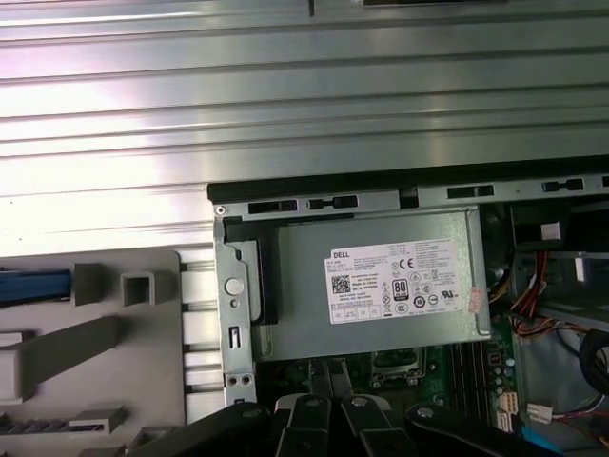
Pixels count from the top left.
Q1. which of the point at (x=391, y=314) and the point at (x=573, y=131) does the camera see from farther away
Reply in plain English.
A1. The point at (x=573, y=131) is further.

Q2. What is the distance between the camera and the point at (x=117, y=421)? Reply in plain English.
A2. About 34.6 cm.

Q3. How far away from the viewer does the point at (x=184, y=54) sit? Reply in plain English.
A3. 38.4 cm or so.

